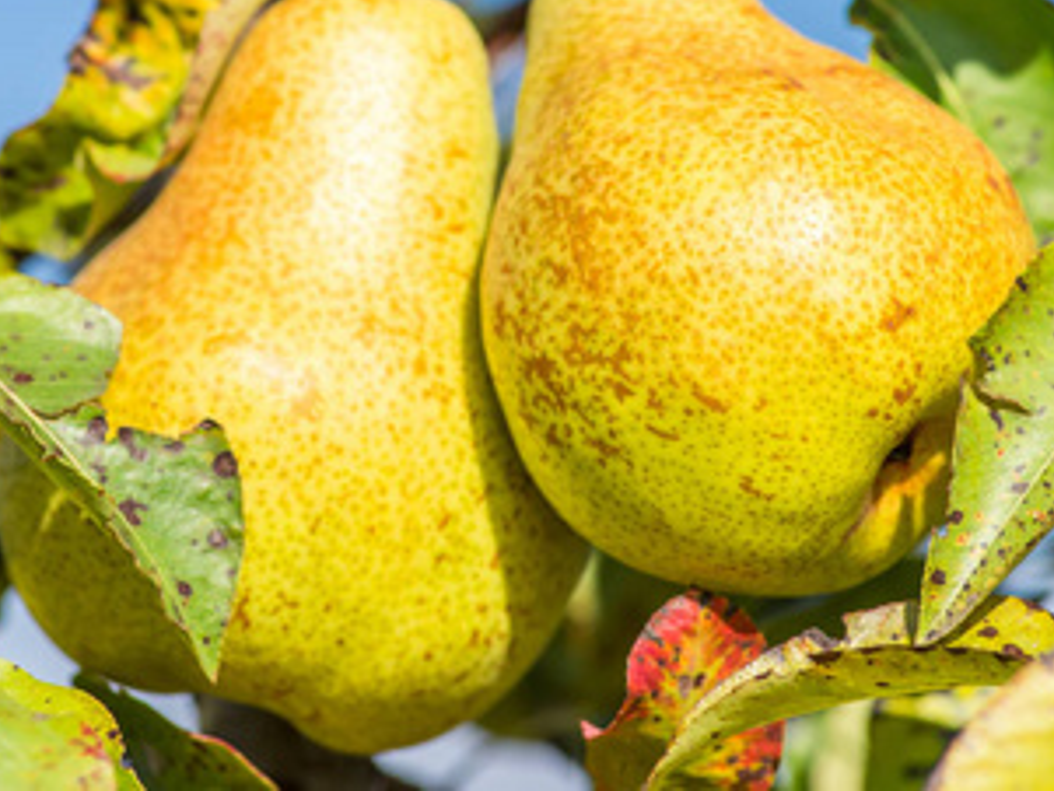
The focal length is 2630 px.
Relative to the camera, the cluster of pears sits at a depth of 33.9 centimeters.
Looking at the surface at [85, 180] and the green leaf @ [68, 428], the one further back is the surface at [85, 180].
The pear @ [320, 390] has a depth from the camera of 34.7 centimeters.
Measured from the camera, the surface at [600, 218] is 33.3 centimeters away.
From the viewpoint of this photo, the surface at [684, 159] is 33.1 centimeters away.
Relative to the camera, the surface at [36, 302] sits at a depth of 33.7 centimeters.
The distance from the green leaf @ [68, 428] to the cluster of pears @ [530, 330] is 6.1 centimeters.
